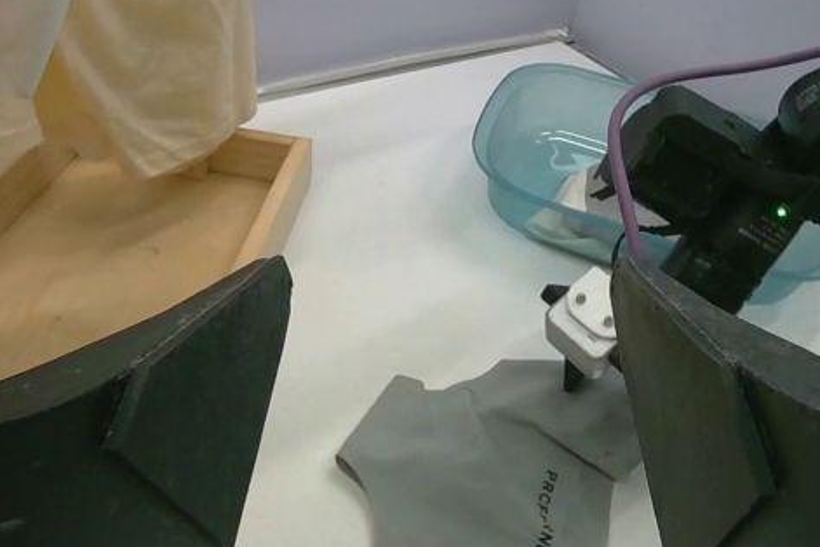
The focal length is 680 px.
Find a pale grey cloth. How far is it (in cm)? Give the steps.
Position in the image: (490, 472)
Opposite edges: (357, 481), (611, 481)
Size in pixels = 611 − 357 = 254 px
Physical size ≈ 17.1 cm
Distance = focal length × physical size / size in pixels = 680 × 17.1 / 254 = 45.8 cm
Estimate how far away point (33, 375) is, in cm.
8.1
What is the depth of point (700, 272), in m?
0.41
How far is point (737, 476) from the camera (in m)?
0.08
